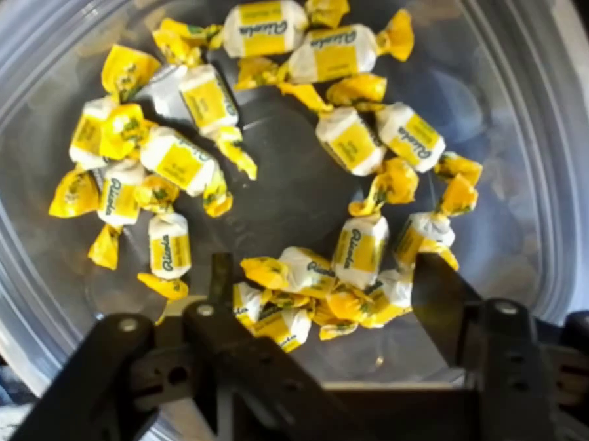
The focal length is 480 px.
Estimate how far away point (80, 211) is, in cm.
17.2
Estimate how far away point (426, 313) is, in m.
0.155
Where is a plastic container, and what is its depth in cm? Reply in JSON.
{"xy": [498, 80], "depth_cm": 15.0}
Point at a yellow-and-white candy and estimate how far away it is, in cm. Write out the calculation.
Location: (169, 225)
Opposite edges: (167, 214), (171, 279)
Span in the image = sqrt((171 - 167)^2 + (279 - 214)^2) = 65 px
Physical span: about 2.5 cm
Depth = focal length * physical span / span in the image = 480 * 2.5 / 65 = 18.5 cm
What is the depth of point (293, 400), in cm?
8.3
